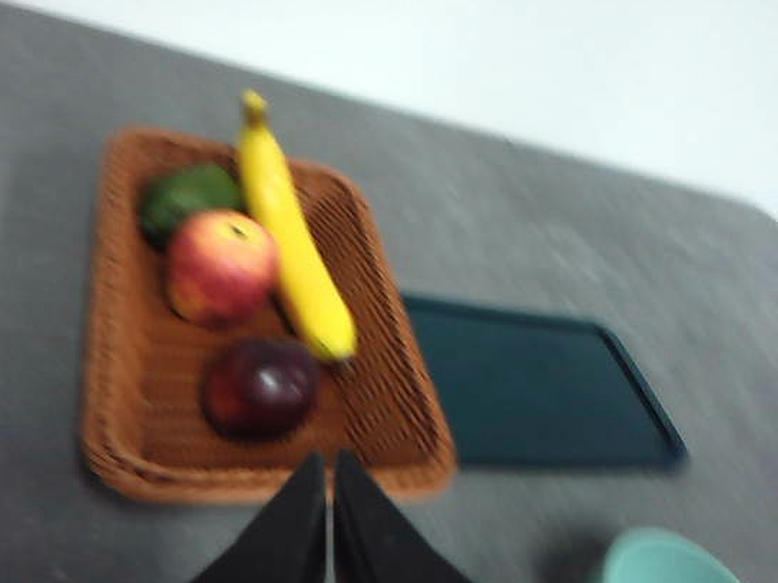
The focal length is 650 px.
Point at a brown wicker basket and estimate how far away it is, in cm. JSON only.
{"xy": [152, 446], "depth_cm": 35.3}
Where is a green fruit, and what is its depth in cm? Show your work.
Pixel: (199, 188)
Opposite edges: (141, 221), (231, 178)
Apparent size = √((231 − 141)² + (221 − 178)²) = 100 px
Real size ≈ 6.9 cm
Depth = focal length × real size / apparent size = 650 × 6.9 / 100 = 44.9 cm
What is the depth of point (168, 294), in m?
0.415
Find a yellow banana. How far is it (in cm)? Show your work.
Pixel: (317, 312)
Opposite edges: (244, 127), (337, 361)
Apparent size = √((337 − 244)² + (361 − 127)²) = 252 px
Real size ≈ 17.7 cm
Depth = focal length × real size / apparent size = 650 × 17.7 / 252 = 45.7 cm
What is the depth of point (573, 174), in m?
0.878
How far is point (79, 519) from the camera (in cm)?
32.2
